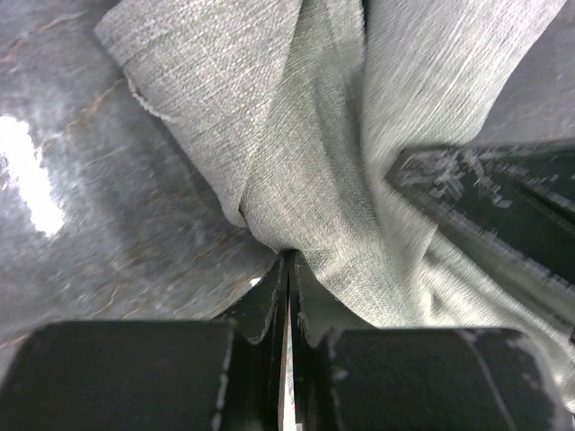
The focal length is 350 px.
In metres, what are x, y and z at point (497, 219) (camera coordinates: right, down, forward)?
(0.062, 0.001, 0.106)

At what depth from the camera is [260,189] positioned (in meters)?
0.132

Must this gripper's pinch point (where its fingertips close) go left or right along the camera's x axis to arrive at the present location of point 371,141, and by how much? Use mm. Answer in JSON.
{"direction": "right", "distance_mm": 29}

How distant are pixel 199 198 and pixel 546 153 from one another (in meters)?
0.116

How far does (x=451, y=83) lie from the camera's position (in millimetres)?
108

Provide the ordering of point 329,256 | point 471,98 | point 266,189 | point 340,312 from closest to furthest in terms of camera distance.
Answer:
1. point 340,312
2. point 471,98
3. point 266,189
4. point 329,256

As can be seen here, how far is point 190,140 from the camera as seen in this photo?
11.6 cm

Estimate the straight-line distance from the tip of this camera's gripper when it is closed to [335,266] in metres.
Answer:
0.024

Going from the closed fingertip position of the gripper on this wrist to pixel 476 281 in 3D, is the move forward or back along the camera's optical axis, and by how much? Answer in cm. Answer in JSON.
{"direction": "forward", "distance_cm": 2.4}

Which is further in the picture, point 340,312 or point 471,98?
point 471,98

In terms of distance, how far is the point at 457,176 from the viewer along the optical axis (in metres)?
0.109

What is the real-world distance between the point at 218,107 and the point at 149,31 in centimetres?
2.9

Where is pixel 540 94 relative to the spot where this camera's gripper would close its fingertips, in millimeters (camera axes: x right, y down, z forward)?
(141, -87, 46)

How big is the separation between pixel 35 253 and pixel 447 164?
0.441 ft

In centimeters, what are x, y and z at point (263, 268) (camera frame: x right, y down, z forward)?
(-1.2, 2.2, 15.0)

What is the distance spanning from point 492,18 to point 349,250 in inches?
3.93

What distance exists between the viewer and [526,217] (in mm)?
105

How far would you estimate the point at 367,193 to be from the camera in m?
0.156

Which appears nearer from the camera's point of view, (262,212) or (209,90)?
(209,90)

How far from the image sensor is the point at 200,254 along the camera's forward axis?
13.6 cm

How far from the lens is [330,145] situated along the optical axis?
0.143m

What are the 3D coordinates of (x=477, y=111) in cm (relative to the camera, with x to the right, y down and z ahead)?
(5.9, -3.4, 11.2)

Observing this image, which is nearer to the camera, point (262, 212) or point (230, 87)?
point (230, 87)

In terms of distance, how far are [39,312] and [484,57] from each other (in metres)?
0.166

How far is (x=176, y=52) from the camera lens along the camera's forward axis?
10.6cm

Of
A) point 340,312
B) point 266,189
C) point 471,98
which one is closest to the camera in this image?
point 340,312

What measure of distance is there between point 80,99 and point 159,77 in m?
0.024
